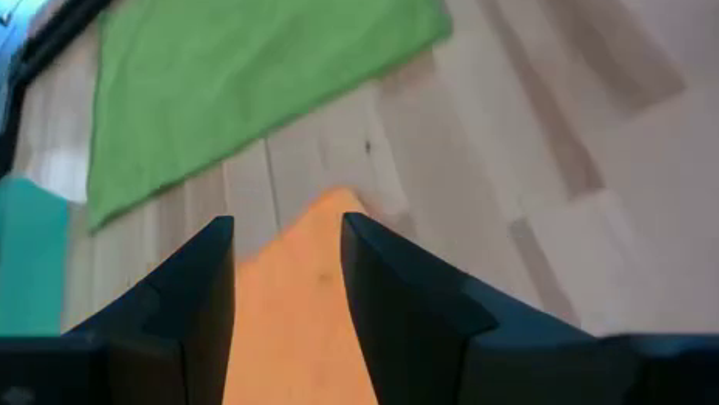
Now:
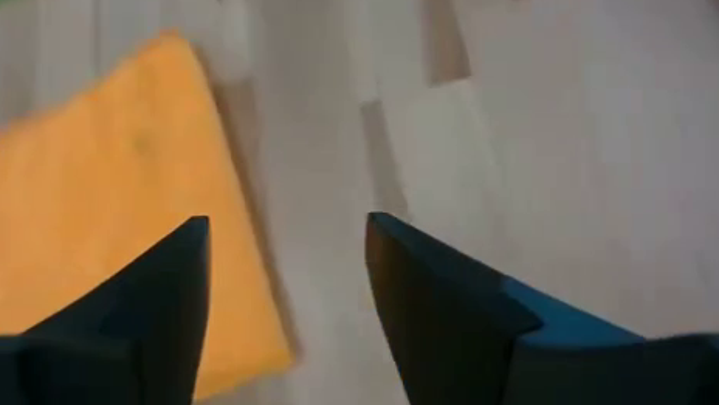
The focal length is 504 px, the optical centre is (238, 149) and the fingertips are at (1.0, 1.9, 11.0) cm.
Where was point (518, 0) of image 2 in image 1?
[633, 116]
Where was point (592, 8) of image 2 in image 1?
[708, 111]
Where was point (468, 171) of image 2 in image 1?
[626, 272]
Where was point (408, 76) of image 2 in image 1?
[546, 194]
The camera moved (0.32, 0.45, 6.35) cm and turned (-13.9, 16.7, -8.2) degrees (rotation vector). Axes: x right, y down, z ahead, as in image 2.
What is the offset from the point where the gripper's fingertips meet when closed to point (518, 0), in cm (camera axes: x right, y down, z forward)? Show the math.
Match in image 1: (633, 116)
Lens distortion: small
Without the rotation = (633, 116) rotated by (13.9, -16.7, 8.2) degrees = (452, 45)
Shift in x = 452 - 518 = -66 px
Pixels from centre = 452 - 238 = 214 px
Depth = (focal length * move right - pixels from centre * move ahead) / shift = (504 * 0.32 - 214 * 6.35) / (-66) = (161.28 - 1358.9) / (-66) = -1197.62 / (-66) = 18.1 cm
Right of the camera = (x - centre x) * depth / focal length = (518 - 238) * 18.1 / 504 = 10.1 cm
Down from the camera = (y - centre y) * depth / focal length = (0 - 149) * 18.1 / 504 = -5.4 cm
Offset = (right, down, depth) - fingertips = (10.1, -5.4, 18.1) - (1.0, 1.9, 11.0) = (9.1, -7.3, 7.1) cm
Would closing now pinch that exact spot? no
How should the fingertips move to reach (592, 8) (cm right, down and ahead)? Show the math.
Match in image 1: (708, 111)
Lens distortion: small
Without the rotation = (708, 111) rotated by (13.9, -16.7, 8.2) degrees = (504, 51)
Shift in x = 504 - 592 = -88 px
Pixels from centre = 504 - 238 = 266 px
Depth = (focal length * move right - pixels from centre * move ahead) / shift = (504 * 0.32 - 266 * 6.35) / (-88) = (161.28 - 1689.1) / (-88) = -1527.82 / (-88) = 17.4 cm
Right of the camera: about 12.4 cm
Down from the camera: about -4.9 cm
Offset = (right, down, depth) - fingertips = (12.4, -4.9, 17.4) - (1.0, 1.9, 11.0) = (11.4, -6.8, 6.4) cm
Would closing now pinch that exact spot? no
